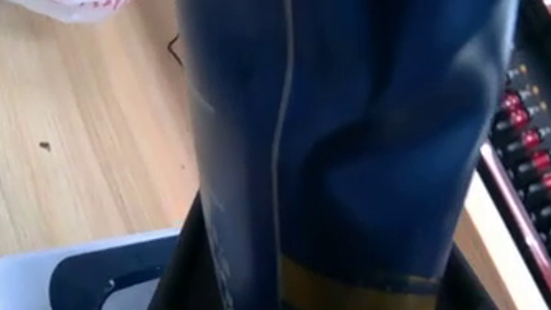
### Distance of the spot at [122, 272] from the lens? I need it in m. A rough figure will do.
I'd estimate 0.15 m.

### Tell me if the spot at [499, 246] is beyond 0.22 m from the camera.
yep

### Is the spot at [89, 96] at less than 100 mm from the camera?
nope

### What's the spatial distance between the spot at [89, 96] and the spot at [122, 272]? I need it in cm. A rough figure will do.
Roughly 19 cm in a straight line.

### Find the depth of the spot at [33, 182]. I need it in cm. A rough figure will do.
Somewhere near 23 cm.

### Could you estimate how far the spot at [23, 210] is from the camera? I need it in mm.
Roughly 218 mm from the viewpoint.

